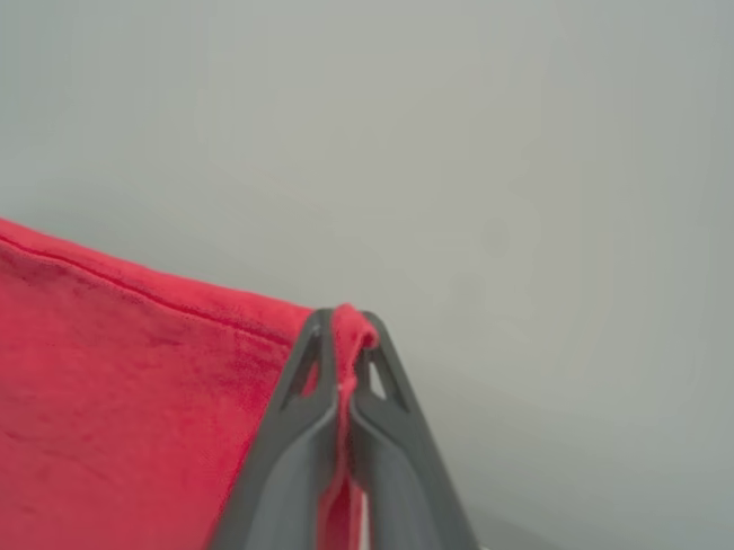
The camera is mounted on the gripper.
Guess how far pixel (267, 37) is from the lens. 47.2 cm
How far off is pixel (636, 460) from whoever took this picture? 51.9 cm
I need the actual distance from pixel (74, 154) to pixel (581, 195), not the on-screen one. 56.9 cm
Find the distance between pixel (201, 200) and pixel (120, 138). 12.2 cm
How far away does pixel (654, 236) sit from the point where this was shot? 42.0 cm
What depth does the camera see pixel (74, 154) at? 65.0 cm
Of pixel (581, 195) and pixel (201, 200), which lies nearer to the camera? Pixel (581, 195)
